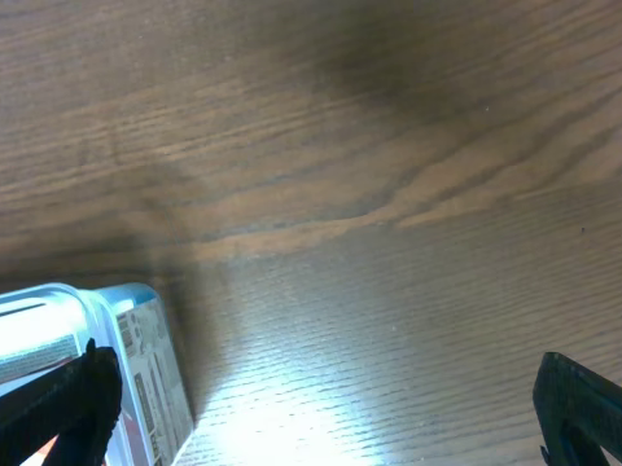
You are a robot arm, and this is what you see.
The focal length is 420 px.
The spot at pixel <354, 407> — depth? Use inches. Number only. 10.6
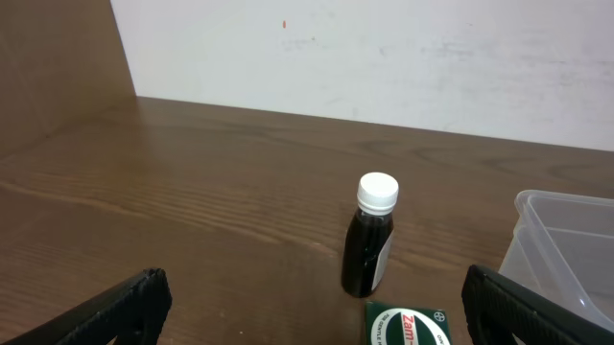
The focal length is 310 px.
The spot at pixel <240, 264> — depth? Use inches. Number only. 12.1
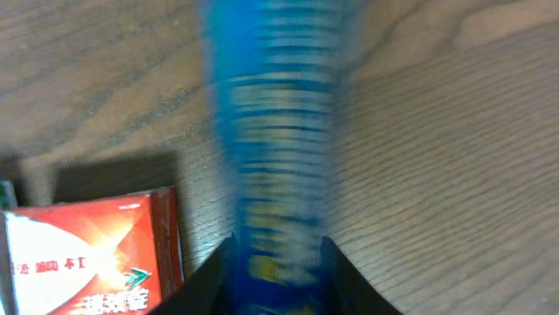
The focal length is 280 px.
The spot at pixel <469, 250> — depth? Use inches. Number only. 6.6
